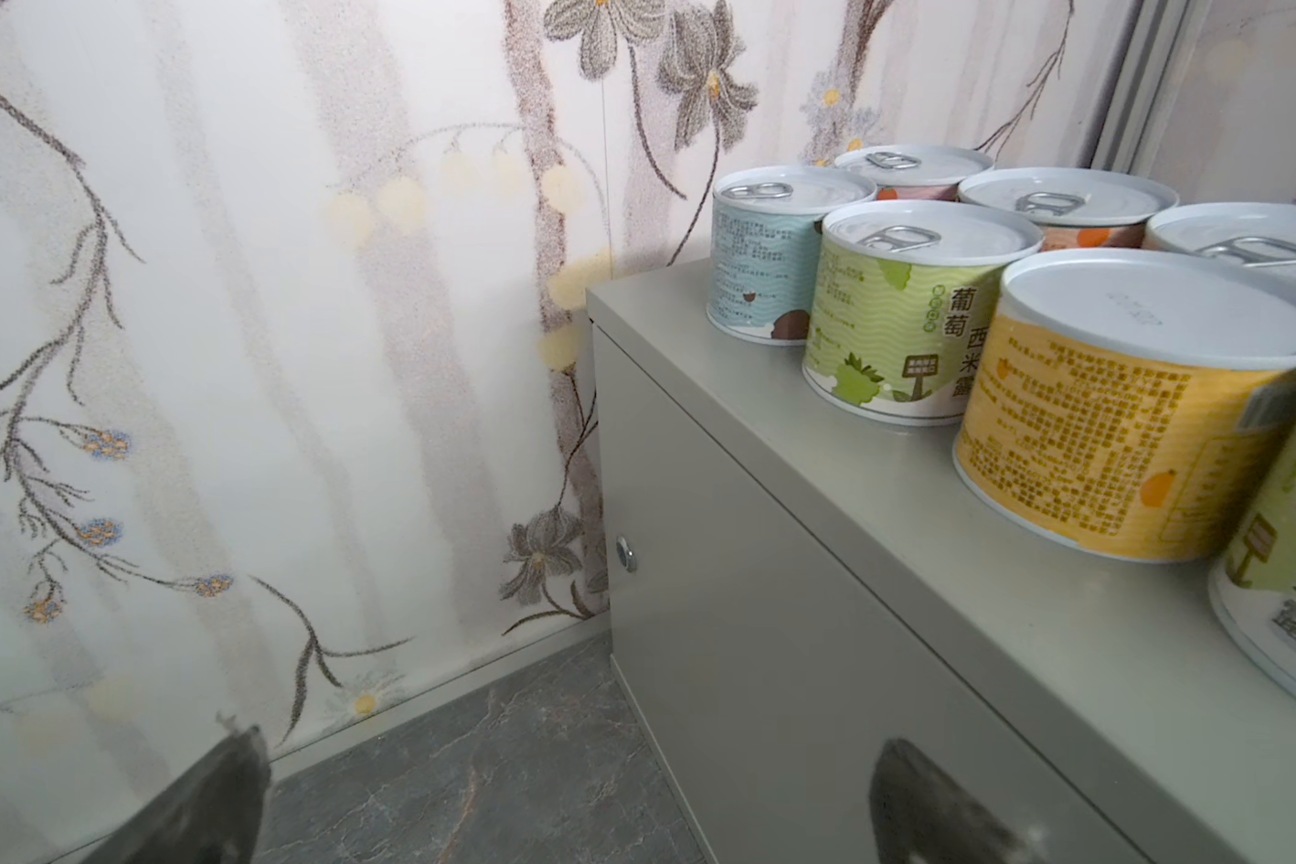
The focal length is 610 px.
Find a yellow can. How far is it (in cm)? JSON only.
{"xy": [1149, 356], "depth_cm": 15.3}
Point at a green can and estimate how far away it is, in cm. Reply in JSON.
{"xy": [911, 261], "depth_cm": 21.5}
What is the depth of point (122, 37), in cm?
31.8
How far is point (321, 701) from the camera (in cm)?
55.0
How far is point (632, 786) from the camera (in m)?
0.480
